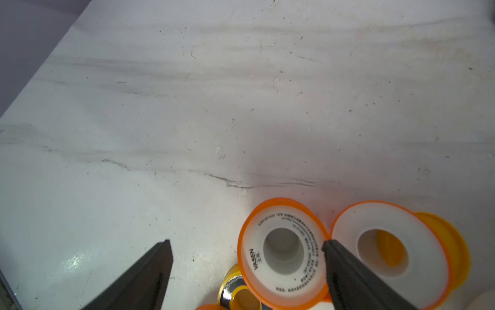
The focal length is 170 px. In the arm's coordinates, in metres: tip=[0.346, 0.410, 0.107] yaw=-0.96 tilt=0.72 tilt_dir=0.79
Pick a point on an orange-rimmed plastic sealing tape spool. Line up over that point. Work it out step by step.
Orange-rimmed plastic sealing tape spool: at (279, 224)
Going straight down, the gripper lands at: (254, 233)
Gap right in the picture ~ 0.020 m
Gap up in the picture ~ 0.007 m
Picture right, in the arm's axes = (cos(yaw), sin(yaw)) = (cos(-0.96), sin(-0.96)) = (0.574, -0.819)
Picture up, in the arm's axes = (-sin(yaw), cos(yaw)) = (0.819, 0.574)
Move = gap right * picture right + gap up * picture up = 0.020 * (0.574, -0.819) + 0.007 * (0.819, 0.574) = (0.017, -0.012) m
Goal = tip + move = (0.346, 0.410) + (0.017, -0.012) = (0.363, 0.398) m
Length of the move = sqrt(0.017**2 + (-0.012)**2) = 0.021 m
Lined up already (within 0.02 m)? 0.021 >= 0.02, so no
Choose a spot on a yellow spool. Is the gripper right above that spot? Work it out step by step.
Yellow spool: at (390, 248)
Going straight down, the gripper lands at: (254, 233)
Gap right in the picture ~ 0.113 m
Gap up in the picture ~ -0.012 m
Picture right, in the arm's axes = (cos(yaw), sin(yaw)) = (cos(-0.96), sin(-0.96)) = (0.574, -0.819)
Picture up, in the arm's axes = (-sin(yaw), cos(yaw)) = (0.819, 0.574)
Move = gap right * picture right + gap up * picture up = 0.113 * (0.574, -0.819) + (-0.012) * (0.819, 0.574) = (0.055, -0.099) m
Goal = tip + move = (0.346, 0.410) + (0.055, -0.099) = (0.401, 0.311) m
Length of the move = sqrt(0.055**2 + (-0.099)**2) = 0.113 m
Lined up (within 0.02 m)? 0.113 >= 0.02, so no
